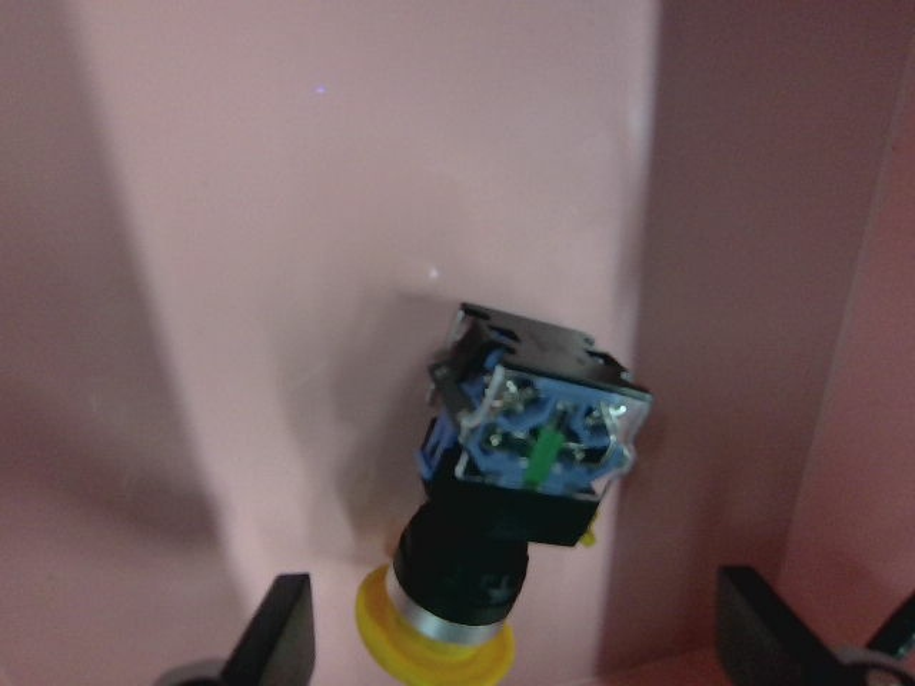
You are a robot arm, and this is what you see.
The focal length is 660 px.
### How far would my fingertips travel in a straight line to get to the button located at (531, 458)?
Around 52 mm

